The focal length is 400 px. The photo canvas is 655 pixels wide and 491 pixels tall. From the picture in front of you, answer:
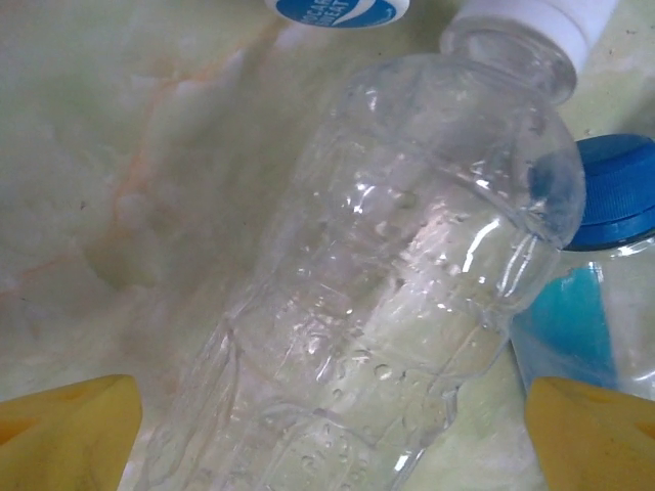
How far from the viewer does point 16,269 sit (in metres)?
0.110

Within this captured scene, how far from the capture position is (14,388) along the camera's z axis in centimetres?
11.8

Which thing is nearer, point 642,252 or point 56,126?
point 56,126

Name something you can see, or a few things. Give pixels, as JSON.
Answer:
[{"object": "clear bottle", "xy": [409, 287]}]

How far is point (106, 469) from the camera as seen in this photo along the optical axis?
0.085 metres

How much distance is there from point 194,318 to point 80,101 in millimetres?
68

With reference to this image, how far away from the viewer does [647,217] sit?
9.8 centimetres

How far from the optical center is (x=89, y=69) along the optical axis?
0.335 ft

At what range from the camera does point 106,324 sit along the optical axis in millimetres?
119

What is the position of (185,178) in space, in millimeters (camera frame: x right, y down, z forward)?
(-40, -19, 114)

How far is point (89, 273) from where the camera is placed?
0.114 metres

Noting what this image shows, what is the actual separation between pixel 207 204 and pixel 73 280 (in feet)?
0.144

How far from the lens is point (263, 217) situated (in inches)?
4.76

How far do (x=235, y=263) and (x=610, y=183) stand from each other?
0.336 ft

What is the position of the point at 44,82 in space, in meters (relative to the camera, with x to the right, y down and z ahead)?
(-0.072, -0.041, 0.101)

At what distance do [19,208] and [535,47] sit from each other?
13.4 cm

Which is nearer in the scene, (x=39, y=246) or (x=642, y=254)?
(x=39, y=246)
